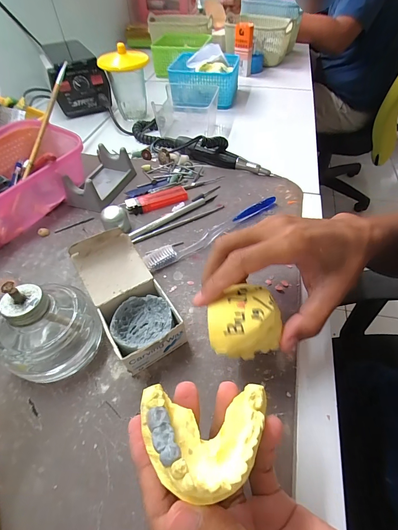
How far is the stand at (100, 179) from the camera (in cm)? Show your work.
Edge pixels: (68, 204), (127, 152)
True size parallel to the image plane ≈ 10.7 cm
Size in the image = √((127 - 68)² + (204 - 152)²) = 79 px
Focal length ≈ 280 px
Depth = focal length × true size / size in the image = 280 × 10.7 / 79 = 37.9 cm
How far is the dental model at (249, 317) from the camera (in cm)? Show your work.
Edge pixels: (244, 283), (244, 360)
True size parallel to the image plane ≈ 5.5 cm
Size in the image = 360 - 283 = 77 px
Depth = focal length × true size / size in the image = 280 × 5.5 / 77 = 20.0 cm
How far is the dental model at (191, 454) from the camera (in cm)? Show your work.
Edge pixels: (141, 430), (263, 430)
True size parallel to the image plane ≈ 6.0 cm
Size in the image = 263 - 141 = 122 px
Depth = focal length × true size / size in the image = 280 × 6.0 / 122 = 13.8 cm
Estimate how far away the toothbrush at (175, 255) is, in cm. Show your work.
Edge pixels: (146, 265), (276, 205)
True size parallel to the image plane ≈ 16.9 cm
Size in the image = √((276 - 146)² + (265 - 205)²) = 143 px
Depth = focal length × true size / size in the image = 280 × 16.9 / 143 = 33.1 cm
